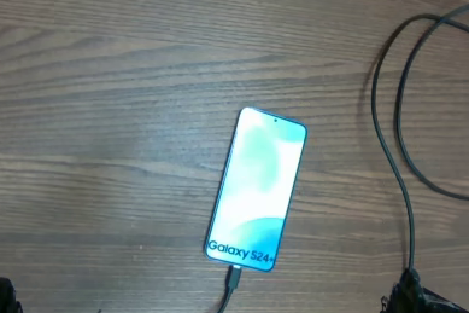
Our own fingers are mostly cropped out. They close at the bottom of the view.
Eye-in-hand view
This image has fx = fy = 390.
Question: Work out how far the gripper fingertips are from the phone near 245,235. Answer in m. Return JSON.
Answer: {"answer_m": 0.308}

